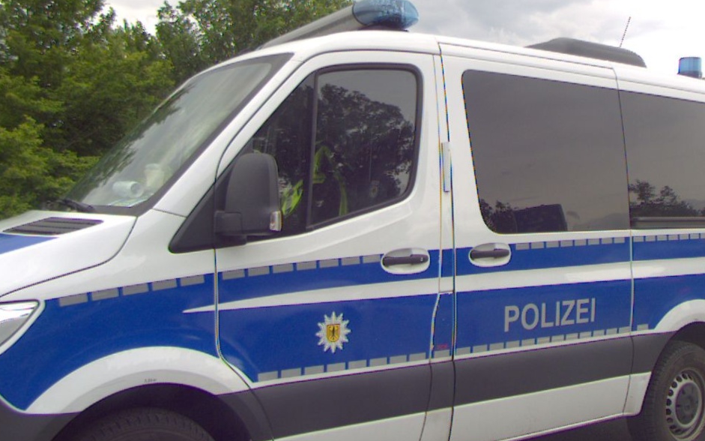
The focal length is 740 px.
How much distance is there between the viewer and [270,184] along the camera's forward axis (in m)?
4.81

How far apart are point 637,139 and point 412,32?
194 centimetres

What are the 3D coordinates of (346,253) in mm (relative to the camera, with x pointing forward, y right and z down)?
(3183, -24, 136)

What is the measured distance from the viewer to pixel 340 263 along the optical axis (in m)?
3.23

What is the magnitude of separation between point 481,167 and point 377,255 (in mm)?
679

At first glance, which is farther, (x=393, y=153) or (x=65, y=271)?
(x=393, y=153)

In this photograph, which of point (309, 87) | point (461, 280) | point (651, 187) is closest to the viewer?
point (461, 280)

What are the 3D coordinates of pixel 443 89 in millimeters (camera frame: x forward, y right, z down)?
(3478, 429, -596)

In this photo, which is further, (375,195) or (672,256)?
(672,256)

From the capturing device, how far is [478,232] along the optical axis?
3.52m

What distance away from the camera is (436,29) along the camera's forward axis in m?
3.48

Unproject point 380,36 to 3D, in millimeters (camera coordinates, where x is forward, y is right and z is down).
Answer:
(3358, 130, -810)

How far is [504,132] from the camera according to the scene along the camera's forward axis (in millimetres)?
3665

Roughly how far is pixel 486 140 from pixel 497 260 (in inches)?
22.6

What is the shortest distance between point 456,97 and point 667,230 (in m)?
1.74

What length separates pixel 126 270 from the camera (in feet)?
8.88

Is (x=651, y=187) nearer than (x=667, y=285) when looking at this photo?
Yes

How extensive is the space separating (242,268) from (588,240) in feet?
6.65

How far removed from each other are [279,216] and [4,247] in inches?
90.1

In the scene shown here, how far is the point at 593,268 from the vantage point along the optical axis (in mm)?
3901

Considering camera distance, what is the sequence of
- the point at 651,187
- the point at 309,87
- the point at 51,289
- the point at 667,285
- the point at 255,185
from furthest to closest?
the point at 255,185, the point at 309,87, the point at 667,285, the point at 651,187, the point at 51,289

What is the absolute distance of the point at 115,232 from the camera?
272 centimetres

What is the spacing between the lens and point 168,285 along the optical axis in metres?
2.76
